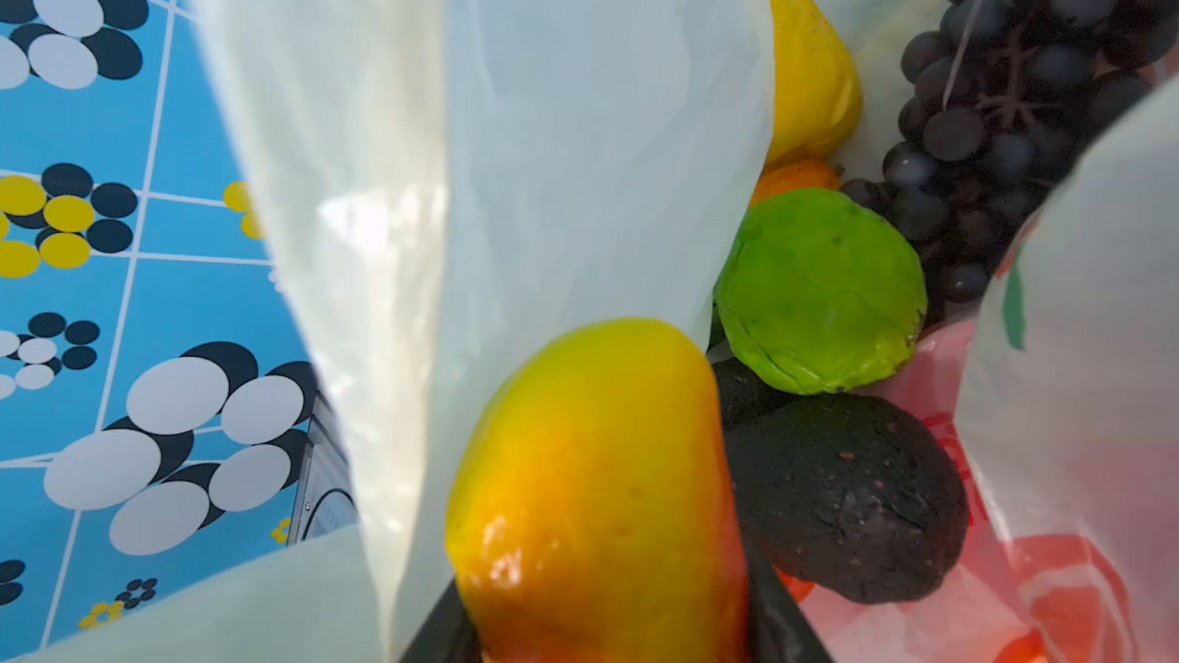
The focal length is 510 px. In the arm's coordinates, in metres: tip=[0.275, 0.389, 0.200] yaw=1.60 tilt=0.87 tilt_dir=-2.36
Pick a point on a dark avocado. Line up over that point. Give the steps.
Dark avocado: at (848, 496)
Spot straight below the gripper: (787, 472)
Error right in the image ≈ 0.019 m
Error up in the image ≈ -0.005 m
Image right, in the arm's axes = (cos(yaw), sin(yaw)) = (cos(1.60), sin(1.60)) = (-0.029, 1.000)
Image up, in the arm's axes = (-sin(yaw), cos(yaw)) = (-1.000, -0.029)
Move = error right · image right + error up · image up = 0.019 · (-0.029, 1.000) + (-0.005) · (-1.000, -0.029) = (0.004, 0.019) m
Goal = tip + move = (0.275, 0.389) + (0.004, 0.019) = (0.279, 0.408) m
Length of the move = √(0.004² + 0.019²) = 0.019 m
Lined up before moving (within 0.02 m)? 0.019 < 0.02, so yes
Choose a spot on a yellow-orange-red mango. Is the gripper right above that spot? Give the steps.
Yellow-orange-red mango: at (594, 511)
Spot straight below the gripper: (787, 472)
Error right in the image ≈ 0.018 m (as if seen from straight overhead; perspective puts the point's pixel left of the landing spot)
Error up in the image ≈ 0.018 m (as if seen from straight overhead; perspective puts the point's pixel below the landing spot)
Image right, in the arm's axes = (cos(yaw), sin(yaw)) = (cos(1.60), sin(1.60)) = (-0.029, 1.000)
Image up, in the arm's axes = (-sin(yaw), cos(yaw)) = (-1.000, -0.029)
Move = error right · image right + error up · image up = 0.018 · (-0.029, 1.000) + 0.018 · (-1.000, -0.029) = (-0.019, 0.017) m
Goal = tip + move = (0.275, 0.389) + (-0.019, 0.017) = (0.256, 0.406) m
Length of the move = √((-0.019)² + 0.017²) = 0.025 m
Lined up (within 0.02 m)? 0.025 ≥ 0.02, so no
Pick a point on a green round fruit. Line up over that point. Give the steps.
Green round fruit: at (819, 290)
Spot straight below the gripper: (787, 472)
Error right in the image ≈ 0.015 m
Error up in the image ≈ 0.056 m
Image right, in the arm's axes = (cos(yaw), sin(yaw)) = (cos(1.60), sin(1.60)) = (-0.029, 1.000)
Image up, in the arm's axes = (-sin(yaw), cos(yaw)) = (-1.000, -0.029)
Move = error right · image right + error up · image up = 0.015 · (-0.029, 1.000) + 0.056 · (-1.000, -0.029) = (-0.056, 0.013) m
Goal = tip + move = (0.275, 0.389) + (-0.056, 0.013) = (0.219, 0.402) m
Length of the move = √((-0.056)² + 0.013²) = 0.057 m
Lined up before moving (within 0.02 m)? 0.057 ≥ 0.02, so no
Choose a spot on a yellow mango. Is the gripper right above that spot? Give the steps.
Yellow mango: at (807, 67)
Spot straight below the gripper: (787, 472)
Error right in the image ≈ 0.008 m
Error up in the image ≈ 0.141 m
Image right, in the arm's axes = (cos(yaw), sin(yaw)) = (cos(1.60), sin(1.60)) = (-0.029, 1.000)
Image up, in the arm's axes = (-sin(yaw), cos(yaw)) = (-1.000, -0.029)
Move = error right · image right + error up · image up = 0.008 · (-0.029, 1.000) + 0.141 · (-1.000, -0.029) = (-0.141, 0.004) m
Goal = tip + move = (0.275, 0.389) + (-0.141, 0.004) = (0.134, 0.393) m
Length of the move = √((-0.141)² + 0.004²) = 0.141 m
Lined up (within 0.02 m)? 0.141 ≥ 0.02, so no
